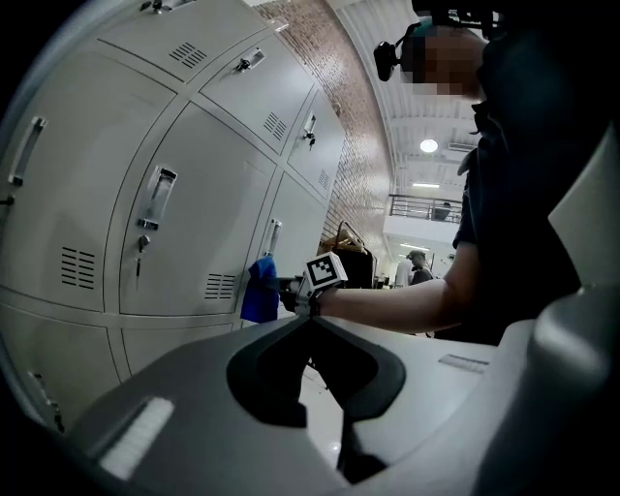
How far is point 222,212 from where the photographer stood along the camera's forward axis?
28.2cm

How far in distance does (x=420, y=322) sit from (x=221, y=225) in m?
0.464

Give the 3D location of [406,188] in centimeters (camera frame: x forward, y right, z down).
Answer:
(506.6, 386.8, -236.3)

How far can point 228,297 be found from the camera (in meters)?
0.321

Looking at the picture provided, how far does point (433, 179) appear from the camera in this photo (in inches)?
165.21

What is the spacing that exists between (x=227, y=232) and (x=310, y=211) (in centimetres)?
32.6

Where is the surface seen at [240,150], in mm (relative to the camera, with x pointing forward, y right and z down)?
(282, -160, -222)

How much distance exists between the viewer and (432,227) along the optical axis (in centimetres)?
424.8

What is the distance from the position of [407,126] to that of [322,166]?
490.3 cm

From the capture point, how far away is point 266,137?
326 millimetres

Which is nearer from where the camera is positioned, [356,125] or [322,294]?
[322,294]

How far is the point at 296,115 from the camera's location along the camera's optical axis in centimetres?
39.0

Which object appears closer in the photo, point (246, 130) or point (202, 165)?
point (202, 165)

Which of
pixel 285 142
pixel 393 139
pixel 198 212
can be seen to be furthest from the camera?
pixel 393 139

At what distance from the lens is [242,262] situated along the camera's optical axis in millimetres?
343

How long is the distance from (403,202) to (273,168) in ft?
20.186

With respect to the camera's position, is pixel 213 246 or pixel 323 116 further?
pixel 323 116

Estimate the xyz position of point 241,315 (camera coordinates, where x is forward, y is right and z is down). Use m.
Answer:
(0.309, -0.163, 0.163)

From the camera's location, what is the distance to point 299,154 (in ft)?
1.440

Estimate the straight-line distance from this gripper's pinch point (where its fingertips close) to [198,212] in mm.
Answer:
288

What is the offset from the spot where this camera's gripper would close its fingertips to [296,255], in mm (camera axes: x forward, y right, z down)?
(402, -56, -23)

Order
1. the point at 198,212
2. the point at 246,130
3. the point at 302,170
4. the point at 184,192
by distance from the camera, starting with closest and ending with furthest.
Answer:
the point at 184,192 → the point at 198,212 → the point at 246,130 → the point at 302,170

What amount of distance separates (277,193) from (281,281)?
0.244m

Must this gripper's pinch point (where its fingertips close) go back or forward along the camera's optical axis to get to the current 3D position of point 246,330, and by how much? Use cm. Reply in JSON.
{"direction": "back", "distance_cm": 3.0}

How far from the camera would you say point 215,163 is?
24.6 cm

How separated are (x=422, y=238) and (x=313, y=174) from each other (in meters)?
5.458

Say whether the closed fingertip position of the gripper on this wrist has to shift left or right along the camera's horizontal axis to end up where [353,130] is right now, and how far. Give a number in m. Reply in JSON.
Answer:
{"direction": "right", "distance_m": 0.639}
